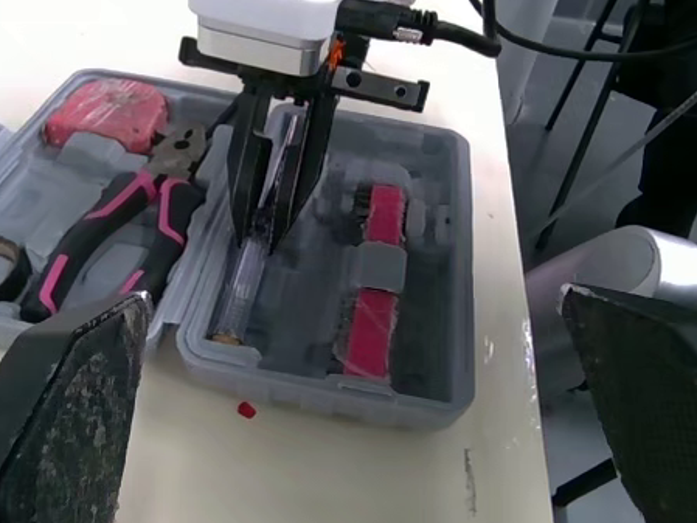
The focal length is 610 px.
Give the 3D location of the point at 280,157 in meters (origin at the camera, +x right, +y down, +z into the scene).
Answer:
(-0.032, -0.050, 0.289)

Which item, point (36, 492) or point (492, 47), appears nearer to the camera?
point (36, 492)

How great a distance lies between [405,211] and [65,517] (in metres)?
0.257

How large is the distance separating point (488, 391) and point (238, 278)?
0.391 feet

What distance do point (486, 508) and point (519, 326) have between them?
0.287 ft

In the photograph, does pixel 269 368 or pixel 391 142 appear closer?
pixel 269 368

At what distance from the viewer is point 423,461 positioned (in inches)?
9.65

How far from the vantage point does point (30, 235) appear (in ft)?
0.905

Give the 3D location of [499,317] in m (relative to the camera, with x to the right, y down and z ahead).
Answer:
(0.071, 0.026, 0.294)

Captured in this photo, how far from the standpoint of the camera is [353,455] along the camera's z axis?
24.2 centimetres

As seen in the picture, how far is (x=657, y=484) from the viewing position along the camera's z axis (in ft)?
0.267

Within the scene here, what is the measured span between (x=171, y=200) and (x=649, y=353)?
0.234 m

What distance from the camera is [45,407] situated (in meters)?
0.062

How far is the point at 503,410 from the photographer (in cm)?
26.3

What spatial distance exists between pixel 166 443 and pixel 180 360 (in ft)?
0.113

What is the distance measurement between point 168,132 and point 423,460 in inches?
8.58

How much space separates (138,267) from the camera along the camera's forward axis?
0.851 ft

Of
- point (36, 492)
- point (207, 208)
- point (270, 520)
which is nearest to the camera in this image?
point (36, 492)

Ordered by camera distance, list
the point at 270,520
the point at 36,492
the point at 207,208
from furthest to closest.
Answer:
1. the point at 207,208
2. the point at 270,520
3. the point at 36,492

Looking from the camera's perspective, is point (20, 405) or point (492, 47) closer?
point (20, 405)

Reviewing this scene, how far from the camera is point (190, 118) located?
1.131 feet

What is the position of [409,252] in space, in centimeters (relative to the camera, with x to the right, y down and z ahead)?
(2.9, -0.5, 30.3)

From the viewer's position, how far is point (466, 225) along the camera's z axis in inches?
12.15
